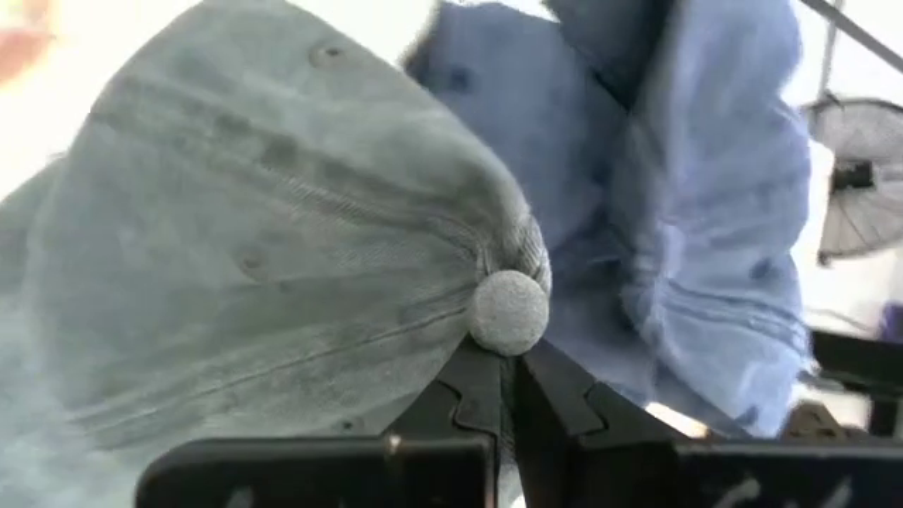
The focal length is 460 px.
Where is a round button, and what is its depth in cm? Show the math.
Position in the image: (508, 311)
Edge pixels: (471, 300), (546, 325)
Apparent size = √((546 - 471)² + (325 - 300)²) = 79 px
True size ≈ 1.6 cm
Depth = focal length · true size / apparent size = 460 · 1.6 / 79 = 9.3 cm
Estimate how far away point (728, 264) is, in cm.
15.2
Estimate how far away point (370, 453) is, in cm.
3.5
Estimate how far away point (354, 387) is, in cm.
12.5
